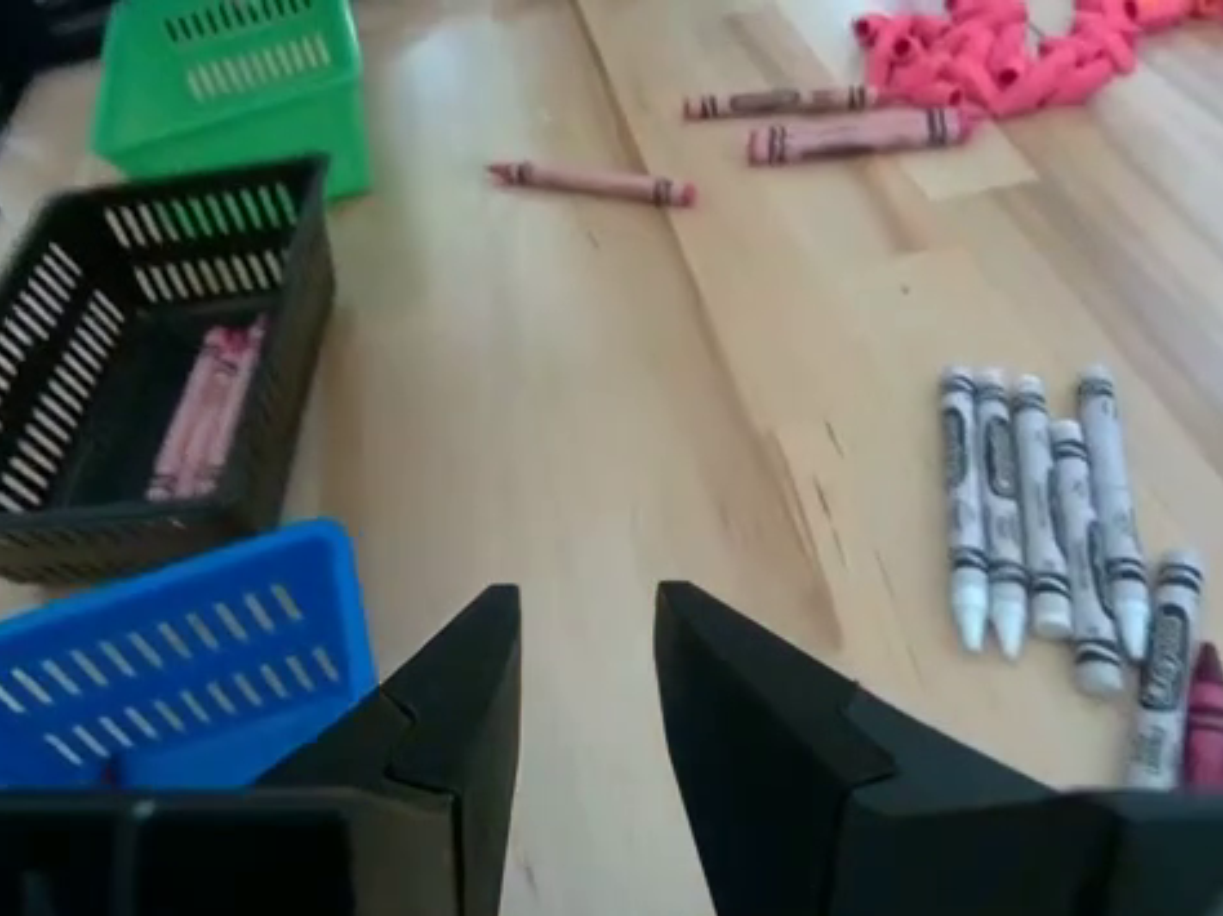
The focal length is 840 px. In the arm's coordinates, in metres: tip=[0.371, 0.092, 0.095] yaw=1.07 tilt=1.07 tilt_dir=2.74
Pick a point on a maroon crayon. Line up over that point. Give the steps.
Maroon crayon: at (1208, 731)
Going straight down, the gripper lands at: (647, 850)
Gap right in the picture ≈ 0.121 m
Gap up in the picture ≈ 0.016 m
Picture right, in the arm's axes = (cos(yaw), sin(yaw)) = (cos(1.07), sin(1.07)) = (0.480, 0.877)
Picture up, in the arm's axes = (-sin(yaw), cos(yaw)) = (-0.877, 0.480)
Move = gap right × picture right + gap up × picture up = 0.121 × (0.480, 0.877) + 0.016 × (-0.877, 0.480) = (0.044, 0.114) m
New position = tip + move = (0.371, 0.092) + (0.044, 0.114) = (0.415, 0.206) m
Distance to move = √(0.044² + 0.114²) = 0.122 m
Lined up before moving (within 0.02 m)? 0.122 ≥ 0.02, so no
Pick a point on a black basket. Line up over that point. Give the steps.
Black basket: at (153, 259)
Going straight down, the gripper lands at: (647, 850)
Gap right in the picture ≈ -0.168 m
Gap up in the picture ≈ 0.215 m
Picture right, in the arm's axes = (cos(yaw), sin(yaw)) = (cos(1.07), sin(1.07)) = (0.480, 0.877)
Picture up, in the arm's axes = (-sin(yaw), cos(yaw)) = (-0.877, 0.480)
Move = gap right × picture right + gap up × picture up = -0.168 × (0.480, 0.877) + 0.215 × (-0.877, 0.480) = (-0.269, -0.044) m
New position = tip + move = (0.371, 0.092) + (-0.269, -0.044) = (0.102, 0.048) m
Distance to move = √((-0.269)² + (-0.044)²) = 0.273 m
Lined up before moving (within 0.02 m)? 0.273 ≥ 0.02, so no
